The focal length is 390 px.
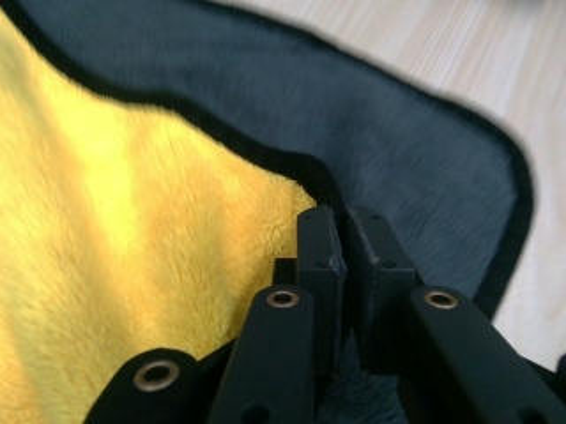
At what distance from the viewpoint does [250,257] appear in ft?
0.410

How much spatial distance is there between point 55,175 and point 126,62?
6.4 centimetres

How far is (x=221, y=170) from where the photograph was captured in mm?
152

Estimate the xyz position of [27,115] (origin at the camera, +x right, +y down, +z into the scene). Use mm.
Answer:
(-102, -38, 158)

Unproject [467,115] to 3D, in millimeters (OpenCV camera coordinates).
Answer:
(84, -44, 170)

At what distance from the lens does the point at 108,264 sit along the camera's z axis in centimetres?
13.2

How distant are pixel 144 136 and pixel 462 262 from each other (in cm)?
13.3

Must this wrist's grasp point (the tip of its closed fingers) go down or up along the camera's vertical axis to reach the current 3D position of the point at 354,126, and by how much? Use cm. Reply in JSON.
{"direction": "up", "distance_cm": 4.4}

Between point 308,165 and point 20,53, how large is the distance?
0.452 feet

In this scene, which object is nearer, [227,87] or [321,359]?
[321,359]

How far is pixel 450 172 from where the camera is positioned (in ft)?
0.509

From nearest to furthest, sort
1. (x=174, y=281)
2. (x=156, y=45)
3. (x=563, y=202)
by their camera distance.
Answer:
(x=174, y=281)
(x=563, y=202)
(x=156, y=45)

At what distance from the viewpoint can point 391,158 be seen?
157 mm

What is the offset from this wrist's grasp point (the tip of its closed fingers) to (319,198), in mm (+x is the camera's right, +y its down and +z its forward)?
(-3, -12, 28)

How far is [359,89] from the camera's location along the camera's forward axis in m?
0.173

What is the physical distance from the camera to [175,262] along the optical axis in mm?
134

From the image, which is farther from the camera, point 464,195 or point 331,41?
point 331,41

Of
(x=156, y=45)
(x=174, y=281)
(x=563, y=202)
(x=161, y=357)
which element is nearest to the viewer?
(x=161, y=357)

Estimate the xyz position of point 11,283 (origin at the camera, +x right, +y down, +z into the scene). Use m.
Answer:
(-0.086, 0.023, 0.126)

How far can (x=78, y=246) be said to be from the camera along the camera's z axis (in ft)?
0.435

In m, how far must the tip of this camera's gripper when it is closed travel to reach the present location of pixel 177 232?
0.058

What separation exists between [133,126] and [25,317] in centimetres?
8.0

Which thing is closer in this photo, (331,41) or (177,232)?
(177,232)

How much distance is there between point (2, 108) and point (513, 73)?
0.234 meters

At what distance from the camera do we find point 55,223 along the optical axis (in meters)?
0.137

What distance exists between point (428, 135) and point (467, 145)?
17mm

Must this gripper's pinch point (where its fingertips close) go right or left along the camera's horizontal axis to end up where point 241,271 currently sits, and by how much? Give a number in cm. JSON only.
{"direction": "left", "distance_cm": 2.9}
